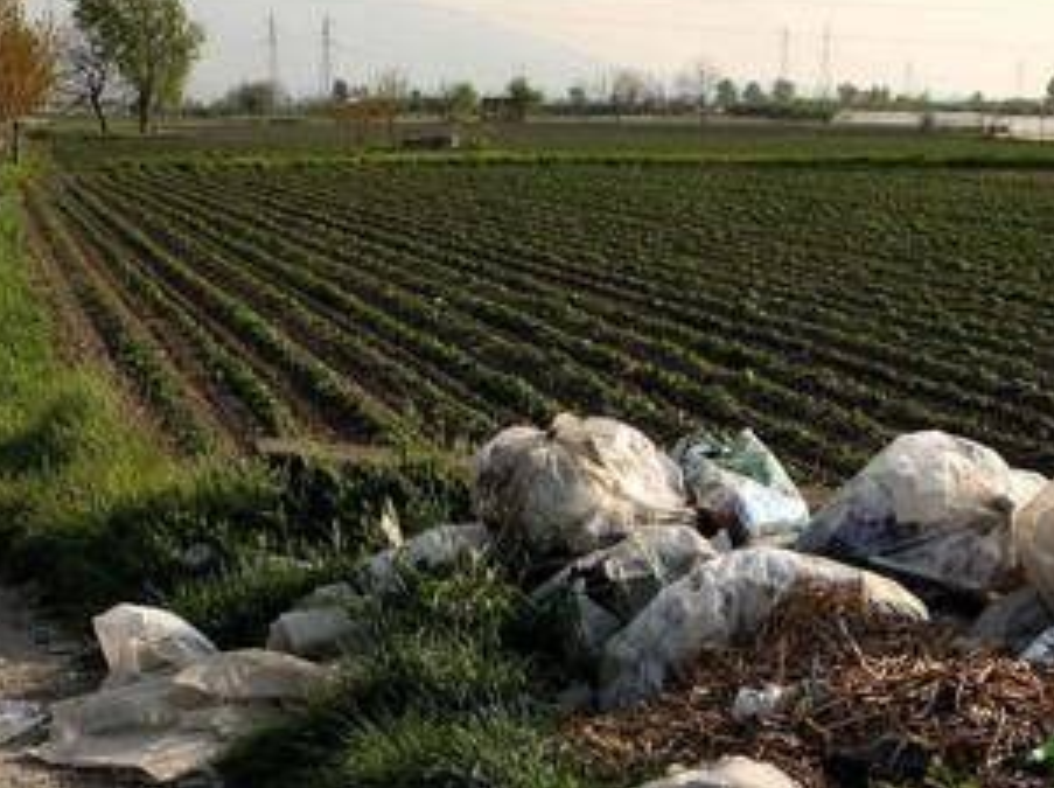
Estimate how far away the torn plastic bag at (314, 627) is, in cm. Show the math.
Opposite edges: (267, 649), (350, 587)
True size ≈ 36.6 cm
Size in the image = √((350 - 267)² + (649 - 587)²) = 104 px
Focal length ≈ 1920 px
Distance = focal length × true size / size in the image = 1920 × 36.6 / 104 = 675.7 cm
